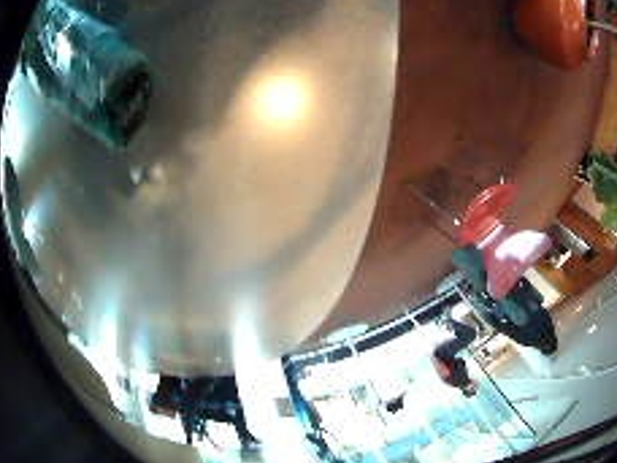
From where the picture was taken, pixel (231, 212) is about 86 millimetres away.
Pixel (382, 101) lies at a distance from pixel (372, 323) of about 3234 millimetres.
Of pixel (382, 101) and pixel (393, 139), the one sitting further away is pixel (393, 139).
Along the camera's viewing axis, pixel (529, 215) is 1964 millimetres out.
For pixel (323, 87) versus pixel (372, 323), closer to the camera is pixel (323, 87).
The Euclidean distance from pixel (529, 215) to pixel (393, 139) measures 3115 millimetres.
